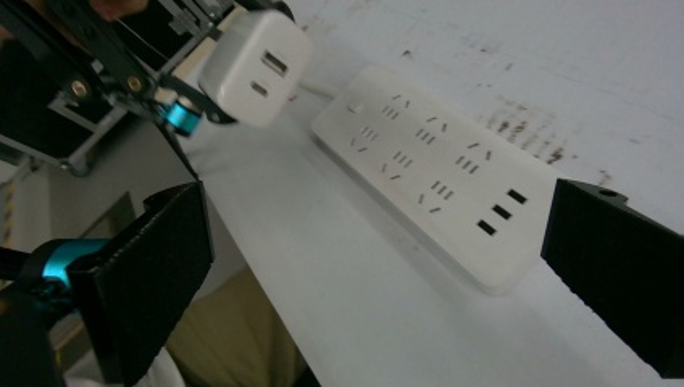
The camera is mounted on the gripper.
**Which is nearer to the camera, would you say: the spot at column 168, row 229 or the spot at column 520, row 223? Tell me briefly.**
The spot at column 168, row 229.

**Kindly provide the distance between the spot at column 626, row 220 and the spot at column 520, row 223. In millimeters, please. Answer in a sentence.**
My estimate is 153 millimeters.

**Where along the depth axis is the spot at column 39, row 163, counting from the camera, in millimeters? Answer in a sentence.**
The spot at column 39, row 163 sits about 2485 millimeters away.

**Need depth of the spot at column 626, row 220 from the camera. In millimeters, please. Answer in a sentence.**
It's about 73 millimeters away.

